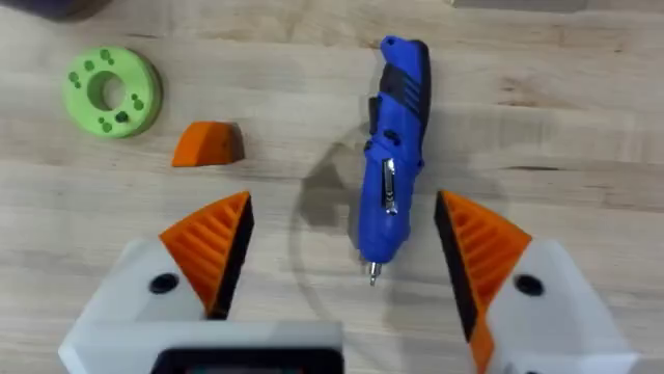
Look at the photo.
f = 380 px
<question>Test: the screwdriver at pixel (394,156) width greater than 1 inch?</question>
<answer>yes</answer>
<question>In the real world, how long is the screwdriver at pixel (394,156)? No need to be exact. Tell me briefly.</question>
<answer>The longest measurement of the screwdriver at pixel (394,156) is around 8 inches.</answer>
